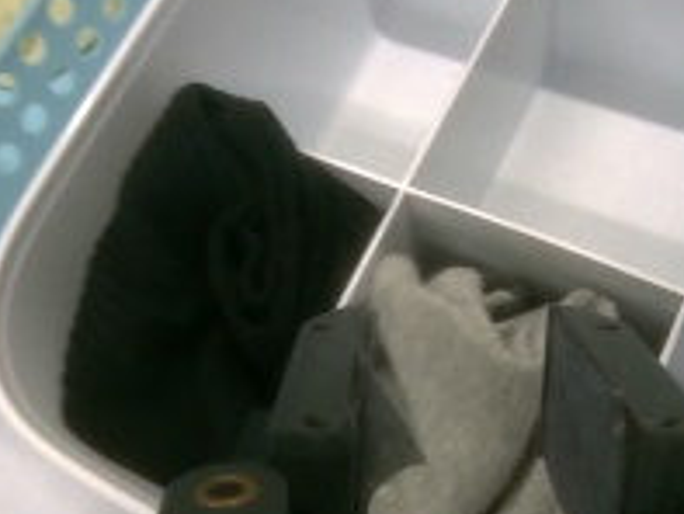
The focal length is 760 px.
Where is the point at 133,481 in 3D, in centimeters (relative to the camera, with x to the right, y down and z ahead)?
(-3.8, 4.1, 13.6)

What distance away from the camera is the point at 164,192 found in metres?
0.158

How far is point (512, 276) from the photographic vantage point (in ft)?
0.535

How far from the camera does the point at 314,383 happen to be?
0.080 meters

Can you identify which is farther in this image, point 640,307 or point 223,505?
point 640,307

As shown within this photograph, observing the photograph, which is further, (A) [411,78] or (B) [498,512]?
(A) [411,78]

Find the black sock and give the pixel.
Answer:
(210, 296)

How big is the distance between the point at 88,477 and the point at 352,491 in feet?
0.238

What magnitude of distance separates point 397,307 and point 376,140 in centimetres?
9.6

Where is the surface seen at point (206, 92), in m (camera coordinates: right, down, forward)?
(-0.028, -0.034, 0.164)

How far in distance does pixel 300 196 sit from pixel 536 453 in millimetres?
68

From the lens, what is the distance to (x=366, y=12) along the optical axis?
235mm

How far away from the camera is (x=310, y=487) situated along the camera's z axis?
0.071 m

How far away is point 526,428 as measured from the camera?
12.9 cm

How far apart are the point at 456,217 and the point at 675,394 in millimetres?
84

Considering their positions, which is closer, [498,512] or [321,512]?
[321,512]

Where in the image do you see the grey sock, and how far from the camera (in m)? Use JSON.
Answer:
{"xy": [470, 418], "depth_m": 0.131}

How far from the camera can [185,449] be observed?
14.9 centimetres

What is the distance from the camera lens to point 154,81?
0.560 feet
